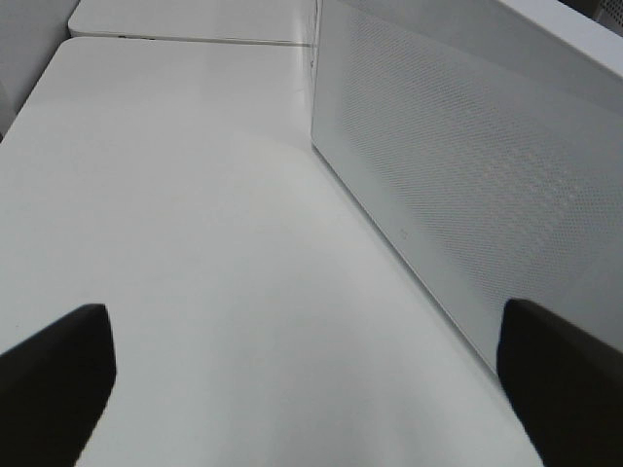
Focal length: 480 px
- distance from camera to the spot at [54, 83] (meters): 0.61
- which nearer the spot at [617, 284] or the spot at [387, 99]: spot at [617, 284]
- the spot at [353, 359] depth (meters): 0.37
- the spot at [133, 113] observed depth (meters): 0.57
